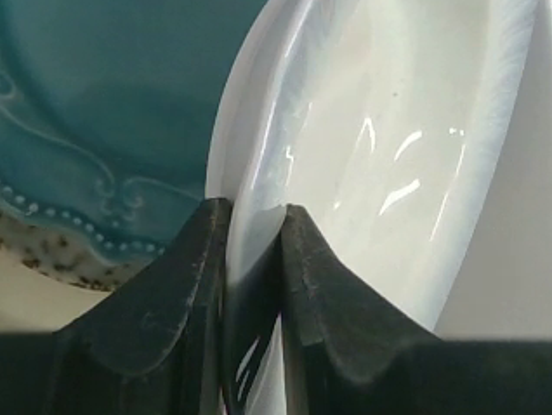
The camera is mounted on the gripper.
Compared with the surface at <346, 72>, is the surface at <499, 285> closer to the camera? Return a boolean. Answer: false
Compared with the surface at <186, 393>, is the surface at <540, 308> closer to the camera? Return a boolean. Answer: false
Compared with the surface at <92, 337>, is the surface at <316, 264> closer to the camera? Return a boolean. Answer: false
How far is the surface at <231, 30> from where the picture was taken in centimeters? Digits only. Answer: 26.3
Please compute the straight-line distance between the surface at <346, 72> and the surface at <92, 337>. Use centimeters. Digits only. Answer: 13.1
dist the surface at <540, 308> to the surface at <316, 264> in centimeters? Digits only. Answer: 21.2
